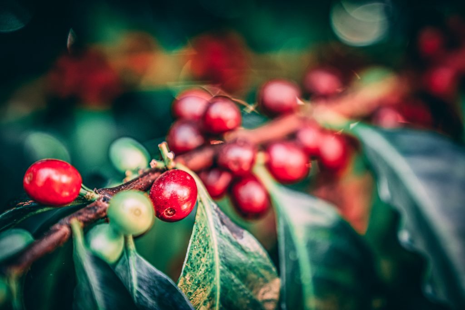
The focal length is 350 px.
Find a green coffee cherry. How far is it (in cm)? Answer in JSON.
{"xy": [131, 212], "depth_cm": 9.2}
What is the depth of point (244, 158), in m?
0.118
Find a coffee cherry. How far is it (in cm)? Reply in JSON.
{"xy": [52, 182], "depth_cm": 9.3}
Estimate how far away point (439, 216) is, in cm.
12.2
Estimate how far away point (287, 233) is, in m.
0.128
